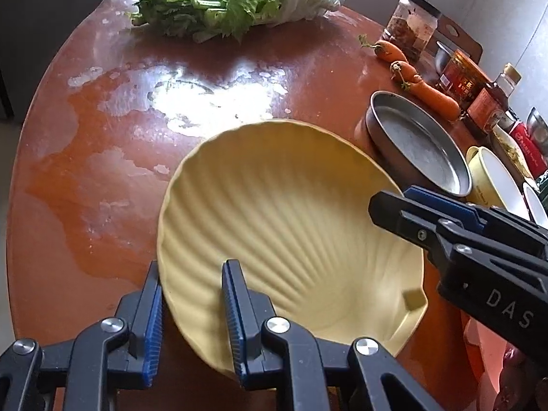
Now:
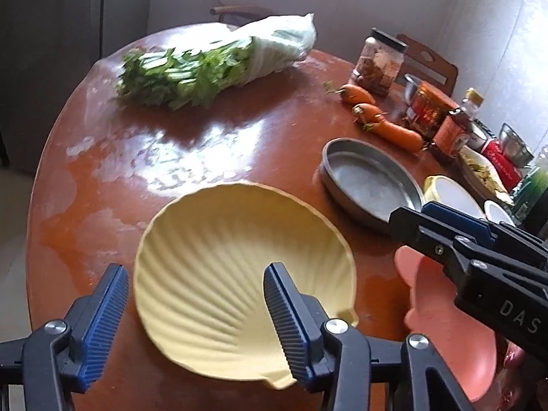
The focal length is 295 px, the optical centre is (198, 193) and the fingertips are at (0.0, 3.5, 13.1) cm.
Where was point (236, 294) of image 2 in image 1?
[286, 263]
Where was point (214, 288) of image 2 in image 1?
[258, 256]
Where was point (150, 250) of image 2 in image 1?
[178, 203]
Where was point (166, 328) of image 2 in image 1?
[195, 309]
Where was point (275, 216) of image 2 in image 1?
[330, 167]
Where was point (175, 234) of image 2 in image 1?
[211, 183]
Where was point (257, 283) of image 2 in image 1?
[310, 249]
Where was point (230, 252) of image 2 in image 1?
[279, 208]
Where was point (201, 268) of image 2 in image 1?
[242, 228]
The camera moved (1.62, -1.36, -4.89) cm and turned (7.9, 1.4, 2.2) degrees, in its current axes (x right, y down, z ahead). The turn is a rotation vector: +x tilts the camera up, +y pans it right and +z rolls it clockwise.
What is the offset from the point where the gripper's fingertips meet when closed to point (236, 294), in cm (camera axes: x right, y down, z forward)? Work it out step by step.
In image 1: (286, 263)
Lens distortion: small
Without the rotation = (286, 263) rotated by (-7.9, -1.4, -2.2) degrees = (285, 304)
Disparity in x = 285 − 236 = 49 px
Pixels from centre = 285 − 198 = 87 px
Depth = (focal length × move right − pixels from centre × move ahead) / disparity = (295 × 1.62 − 87 × (-4.89)) / 49 = (477.9 − (-425.43)) / 49 = 903.33 / 49 = 18.4 cm
Right of the camera ≈ 2.5 cm
Down from the camera ≈ 6.6 cm
From the fingertips = (right, down, depth) − fingertips = (2.5, 6.6, 18.4) − (0.0, 3.5, 13.1) = (2.5, 3.1, 5.3) cm
Between the fingers? no
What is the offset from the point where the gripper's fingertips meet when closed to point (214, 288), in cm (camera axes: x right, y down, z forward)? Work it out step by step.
In image 1: (258, 256)
Lens distortion: small
Without the rotation = (258, 256) rotated by (-7.9, -1.4, -2.2) degrees = (256, 297)
Disparity in x = 256 − 214 = 42 px
Pixels from centre = 256 − 198 = 58 px
Depth = (focal length × move right − pixels from centre × move ahead) / disparity = (295 × 1.62 − 58 × (-4.89)) / 42 = (477.9 − (-283.62)) / 42 = 761.52 / 42 = 18.1 cm
Right of the camera ≈ 1.0 cm
Down from the camera ≈ 6.1 cm
From the fingertips = (right, down, depth) − fingertips = (1.0, 6.1, 18.1) − (0.0, 3.5, 13.1) = (1.0, 2.6, 5.0) cm
Between the fingers? no
